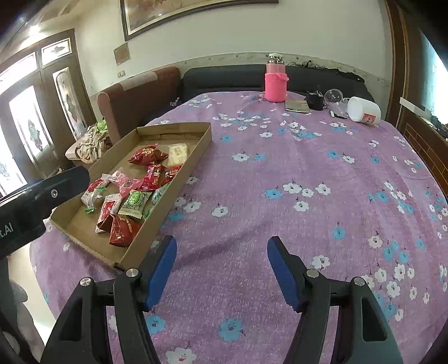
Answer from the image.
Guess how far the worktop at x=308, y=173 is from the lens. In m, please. About 0.245 m.
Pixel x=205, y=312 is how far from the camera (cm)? About 12.7 cm.
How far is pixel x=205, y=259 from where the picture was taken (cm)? About 16.7 cm.
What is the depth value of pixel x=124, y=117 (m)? About 1.122 m.
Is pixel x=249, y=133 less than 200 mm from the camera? No.
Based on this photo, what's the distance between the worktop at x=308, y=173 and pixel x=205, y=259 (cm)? About 19.9 cm.
